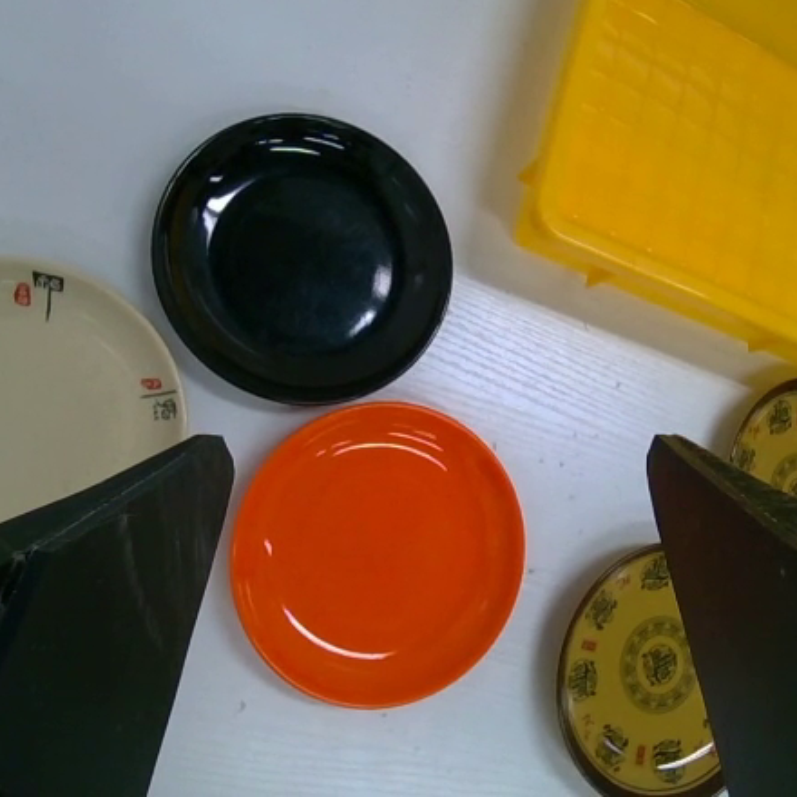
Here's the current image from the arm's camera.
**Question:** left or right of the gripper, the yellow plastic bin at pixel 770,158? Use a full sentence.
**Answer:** Relative to the end effector, the yellow plastic bin falls on the right.

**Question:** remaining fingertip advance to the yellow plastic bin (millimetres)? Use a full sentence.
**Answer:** Moving straight along its axis, the tool tip reaches the level of the yellow plastic bin after 343 millimetres.

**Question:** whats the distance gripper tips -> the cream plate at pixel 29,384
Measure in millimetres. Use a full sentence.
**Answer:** From the fingertips, the distance to the cream plate at pixel 29,384 comes to 255 millimetres.

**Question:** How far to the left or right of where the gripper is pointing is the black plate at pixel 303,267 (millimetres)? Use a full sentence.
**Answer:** The lateral move that lines the hand up with the black plate at pixel 303,267 is 76 millimetres left.

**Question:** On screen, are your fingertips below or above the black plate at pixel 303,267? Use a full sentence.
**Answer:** The fingertips appear below the black plate at pixel 303,267 in the picture.

